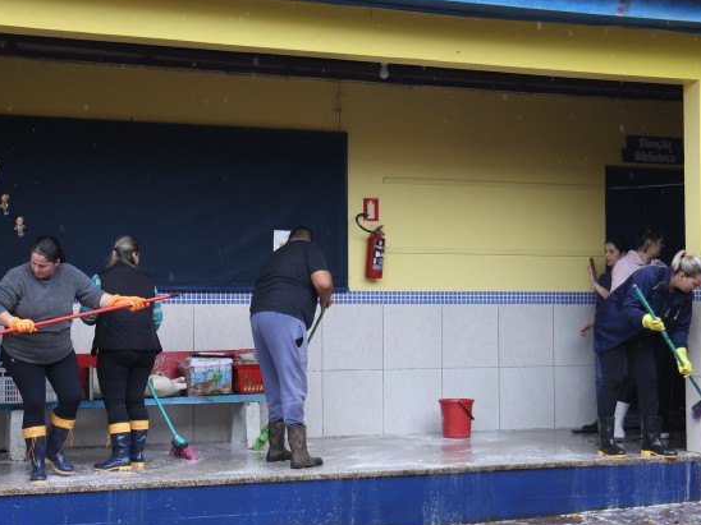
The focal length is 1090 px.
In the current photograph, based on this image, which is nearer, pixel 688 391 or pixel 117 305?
pixel 117 305

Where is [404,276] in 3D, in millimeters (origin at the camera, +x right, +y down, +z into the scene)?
(475, 124, 9555)

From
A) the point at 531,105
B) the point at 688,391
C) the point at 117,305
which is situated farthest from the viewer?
the point at 531,105

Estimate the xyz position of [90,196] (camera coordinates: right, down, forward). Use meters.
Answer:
(-2.07, -0.53, 8.57)

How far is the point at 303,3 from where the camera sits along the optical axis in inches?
284

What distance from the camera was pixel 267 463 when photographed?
7562mm

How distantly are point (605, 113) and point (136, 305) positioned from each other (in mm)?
5353

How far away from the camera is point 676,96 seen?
1004 cm

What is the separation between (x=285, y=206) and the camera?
30.1 feet

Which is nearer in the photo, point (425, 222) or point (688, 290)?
point (688, 290)

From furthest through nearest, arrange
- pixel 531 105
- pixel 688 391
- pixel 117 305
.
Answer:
1. pixel 531 105
2. pixel 688 391
3. pixel 117 305

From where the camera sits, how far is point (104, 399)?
7.23m

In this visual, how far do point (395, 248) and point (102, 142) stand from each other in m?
2.68

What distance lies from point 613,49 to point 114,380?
14.2ft

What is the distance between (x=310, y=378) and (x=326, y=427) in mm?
435

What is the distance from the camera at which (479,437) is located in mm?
9226

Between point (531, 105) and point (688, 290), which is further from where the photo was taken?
point (531, 105)

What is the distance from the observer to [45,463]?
7.10 meters

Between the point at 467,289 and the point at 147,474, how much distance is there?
381 cm

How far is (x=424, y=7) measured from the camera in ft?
24.2

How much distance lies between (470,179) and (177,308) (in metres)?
2.93

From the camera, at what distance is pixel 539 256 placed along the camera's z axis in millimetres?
10069

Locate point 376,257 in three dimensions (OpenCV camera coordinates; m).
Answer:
(0.22, -0.04, 9.33)
